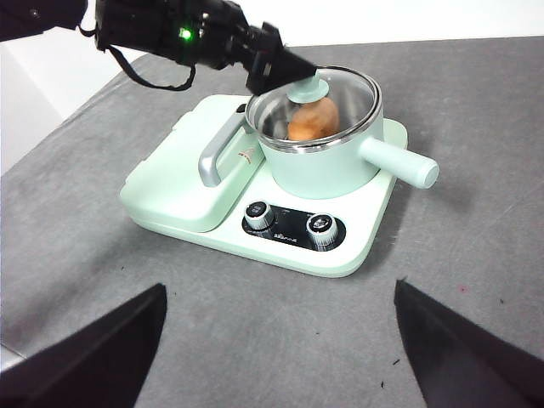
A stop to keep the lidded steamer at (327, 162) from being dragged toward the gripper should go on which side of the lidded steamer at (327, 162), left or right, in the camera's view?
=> left
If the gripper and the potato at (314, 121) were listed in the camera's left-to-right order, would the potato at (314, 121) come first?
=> no
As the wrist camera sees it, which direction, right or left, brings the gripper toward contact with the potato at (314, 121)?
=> right
